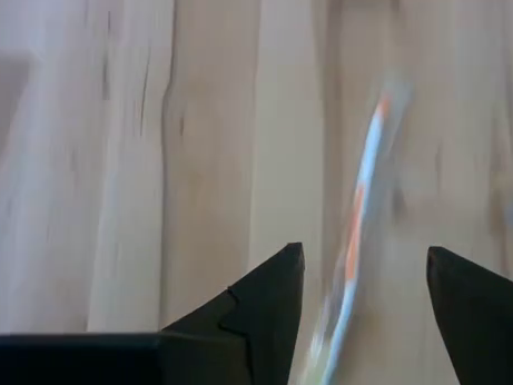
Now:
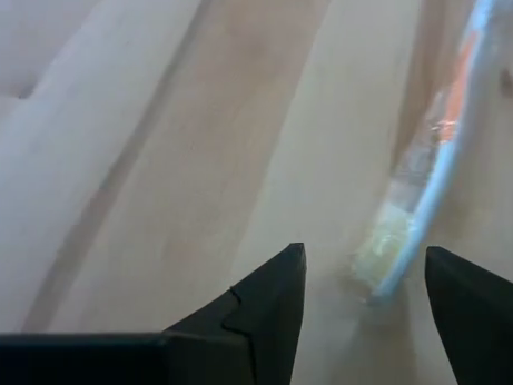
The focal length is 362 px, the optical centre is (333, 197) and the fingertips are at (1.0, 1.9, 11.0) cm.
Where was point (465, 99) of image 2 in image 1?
[359, 242]
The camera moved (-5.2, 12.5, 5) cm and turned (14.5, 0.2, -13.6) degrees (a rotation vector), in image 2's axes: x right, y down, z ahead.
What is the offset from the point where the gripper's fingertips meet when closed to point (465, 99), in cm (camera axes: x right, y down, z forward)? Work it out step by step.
Match in image 1: (359, 242)
Lens distortion: small
With the camera's turn undone = (359, 242) rotated by (-14.5, -0.2, 13.6) degrees = (336, 345)
Shift in y = 345 − 99 = 246 px
Pixels from centre = 345 − 197 = 148 px
Depth = (focal length × move down − pixels from centre × move ahead) / shift = (362 × 12.5 − 148 × 5) / 246 = (4525 − 740) / 246 = 3785 / 246 = 15.4 cm
Right of the camera = (x − centre x) × depth / focal length = (465 − 333) × 15.4 / 362 = 5.6 cm
Down from the camera = (y − centre y) × depth / focal length = (99 − 197) × 15.4 / 362 = -4.2 cm
From the fingertips = (right, down, depth) − fingertips = (5.6, -4.2, 15.4) − (1.0, 1.9, 11.0) = (4.6, -6.1, 4.4) cm
Between the fingers? no
